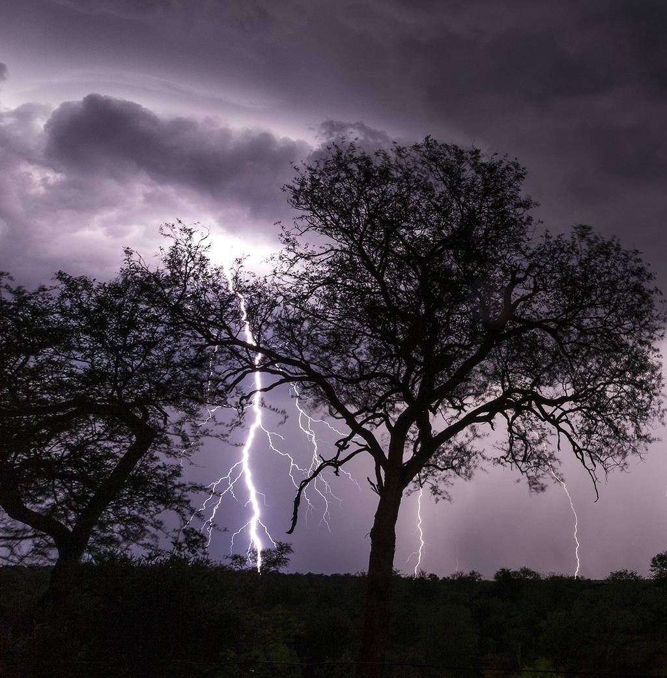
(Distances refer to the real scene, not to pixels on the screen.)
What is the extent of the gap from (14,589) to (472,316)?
9751 millimetres

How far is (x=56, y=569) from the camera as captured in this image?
403 inches

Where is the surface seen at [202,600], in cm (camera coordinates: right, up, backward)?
(-180, -360, -890)

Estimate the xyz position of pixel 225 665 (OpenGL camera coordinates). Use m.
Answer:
(-1.40, -4.22, -8.35)

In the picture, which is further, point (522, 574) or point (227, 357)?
point (522, 574)

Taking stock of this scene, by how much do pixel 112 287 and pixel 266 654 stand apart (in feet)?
24.1

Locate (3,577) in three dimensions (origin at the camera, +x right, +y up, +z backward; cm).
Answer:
(-521, -377, -1023)

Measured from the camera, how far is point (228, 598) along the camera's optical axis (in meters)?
9.16

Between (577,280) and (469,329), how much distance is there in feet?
7.56

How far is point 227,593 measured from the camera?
9281 millimetres

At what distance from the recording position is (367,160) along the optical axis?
1330 centimetres

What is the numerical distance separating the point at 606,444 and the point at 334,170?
809 cm

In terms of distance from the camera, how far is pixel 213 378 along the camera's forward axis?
13.5 meters

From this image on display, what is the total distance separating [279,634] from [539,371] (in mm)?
7409

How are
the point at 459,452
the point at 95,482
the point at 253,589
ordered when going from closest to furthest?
the point at 95,482, the point at 459,452, the point at 253,589

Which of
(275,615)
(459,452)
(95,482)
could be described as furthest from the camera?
(459,452)

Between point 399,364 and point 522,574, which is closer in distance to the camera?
point 399,364

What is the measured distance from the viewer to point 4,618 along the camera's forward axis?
365 inches

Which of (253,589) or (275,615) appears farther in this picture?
(253,589)

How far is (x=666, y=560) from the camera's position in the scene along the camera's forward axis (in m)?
36.2

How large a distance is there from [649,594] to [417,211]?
752 inches

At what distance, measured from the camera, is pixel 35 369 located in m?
10.2

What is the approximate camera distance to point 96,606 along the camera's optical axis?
8688 mm
